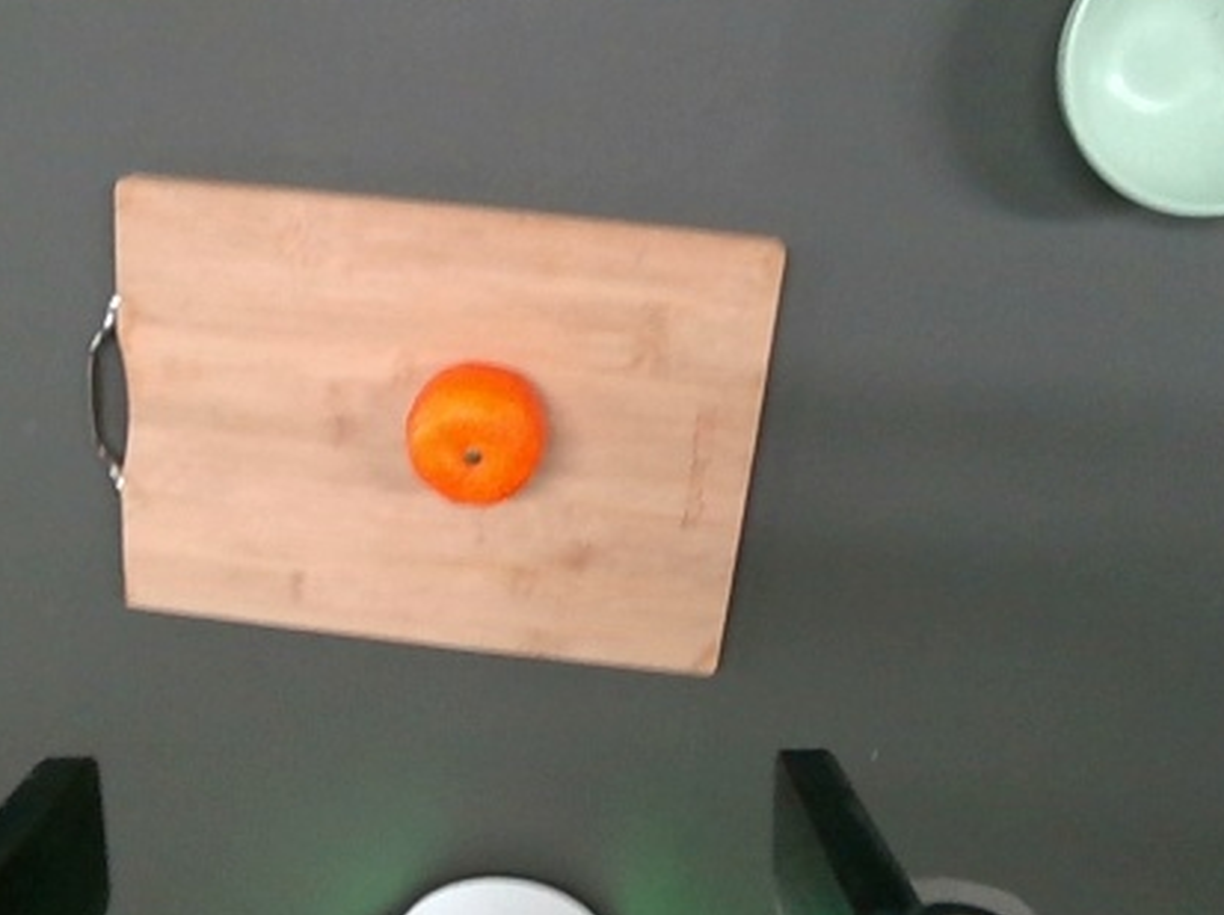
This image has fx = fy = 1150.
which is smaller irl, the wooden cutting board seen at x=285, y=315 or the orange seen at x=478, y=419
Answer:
orange
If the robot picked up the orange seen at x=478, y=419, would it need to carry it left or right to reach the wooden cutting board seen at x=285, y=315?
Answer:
left
